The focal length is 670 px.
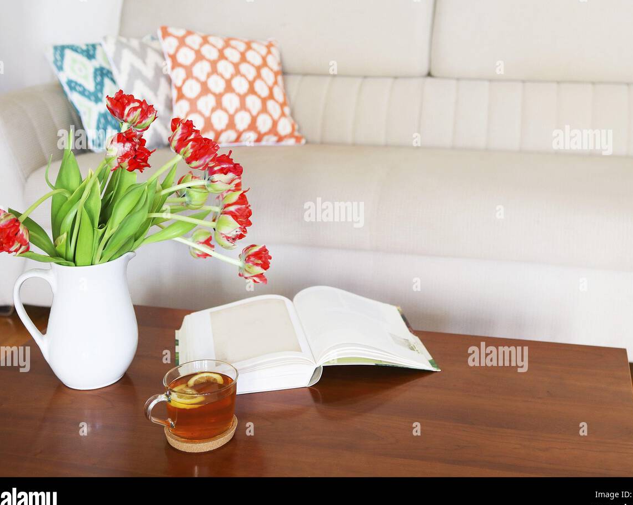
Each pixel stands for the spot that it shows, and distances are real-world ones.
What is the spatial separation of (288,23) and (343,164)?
0.67 meters

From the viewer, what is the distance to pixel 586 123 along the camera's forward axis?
1.85 metres

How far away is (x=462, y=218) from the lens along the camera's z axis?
1.46 meters

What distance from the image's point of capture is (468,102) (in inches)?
76.5

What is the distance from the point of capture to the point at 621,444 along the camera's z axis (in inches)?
28.6

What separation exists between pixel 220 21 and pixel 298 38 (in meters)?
0.25

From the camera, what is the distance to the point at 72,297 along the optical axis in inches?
31.7

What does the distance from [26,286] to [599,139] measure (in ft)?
5.20

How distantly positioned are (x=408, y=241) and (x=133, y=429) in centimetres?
87

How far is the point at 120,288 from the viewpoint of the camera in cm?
83

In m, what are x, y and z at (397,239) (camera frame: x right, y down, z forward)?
(0.18, -0.03, 1.50)

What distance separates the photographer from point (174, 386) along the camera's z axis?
0.74 metres

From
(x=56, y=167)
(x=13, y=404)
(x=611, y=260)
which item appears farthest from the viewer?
(x=56, y=167)

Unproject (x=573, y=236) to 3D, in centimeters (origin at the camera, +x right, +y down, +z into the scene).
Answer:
(54, -3, 140)

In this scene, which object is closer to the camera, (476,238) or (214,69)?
(476,238)

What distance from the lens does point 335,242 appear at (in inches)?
60.6

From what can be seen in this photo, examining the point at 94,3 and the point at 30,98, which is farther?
the point at 94,3

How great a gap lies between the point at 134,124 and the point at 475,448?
516 millimetres

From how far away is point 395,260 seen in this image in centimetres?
156

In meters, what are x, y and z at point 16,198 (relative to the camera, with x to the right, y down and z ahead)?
(-0.73, -0.13, 1.67)

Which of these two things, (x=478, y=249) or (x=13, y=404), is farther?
(x=478, y=249)

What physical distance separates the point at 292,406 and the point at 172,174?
1.07ft

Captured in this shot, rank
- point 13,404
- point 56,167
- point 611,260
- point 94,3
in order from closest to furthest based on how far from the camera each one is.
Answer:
1. point 13,404
2. point 611,260
3. point 56,167
4. point 94,3
